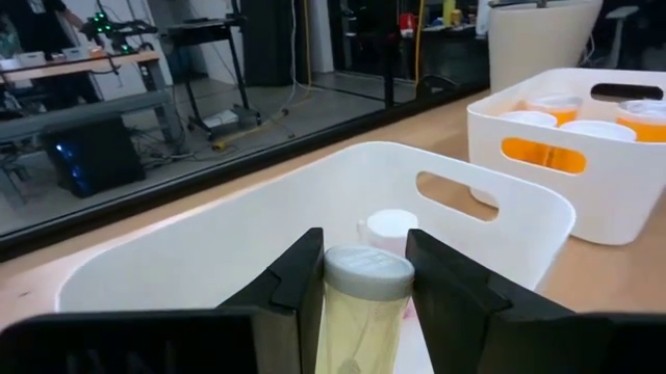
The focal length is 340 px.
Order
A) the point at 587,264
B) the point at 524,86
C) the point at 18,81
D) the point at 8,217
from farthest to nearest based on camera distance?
the point at 18,81 → the point at 8,217 → the point at 524,86 → the point at 587,264

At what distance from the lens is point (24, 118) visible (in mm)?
2363

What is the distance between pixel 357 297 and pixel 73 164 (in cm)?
284.1

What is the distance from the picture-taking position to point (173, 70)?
3.46 metres

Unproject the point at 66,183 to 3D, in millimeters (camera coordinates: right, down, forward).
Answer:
(-1937, -50, 2391)

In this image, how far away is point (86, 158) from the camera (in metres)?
2.32

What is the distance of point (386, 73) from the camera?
113.92 inches

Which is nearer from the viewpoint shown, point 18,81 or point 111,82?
point 18,81

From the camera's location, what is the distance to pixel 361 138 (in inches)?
18.59

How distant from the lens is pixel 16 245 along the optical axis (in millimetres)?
291

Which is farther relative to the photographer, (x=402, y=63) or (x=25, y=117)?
(x=402, y=63)

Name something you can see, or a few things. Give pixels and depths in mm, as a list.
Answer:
- white bin [500,203]: 178 mm
- pale bottle [358,311]: 93 mm

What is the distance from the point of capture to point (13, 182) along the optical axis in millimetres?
2649

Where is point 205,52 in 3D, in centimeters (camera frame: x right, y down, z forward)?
(-155.7, -164.9, 399.7)

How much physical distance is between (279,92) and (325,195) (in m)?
4.22

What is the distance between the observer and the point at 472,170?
0.604 feet

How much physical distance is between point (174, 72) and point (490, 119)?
387.2 centimetres

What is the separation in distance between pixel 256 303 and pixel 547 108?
1.078 feet
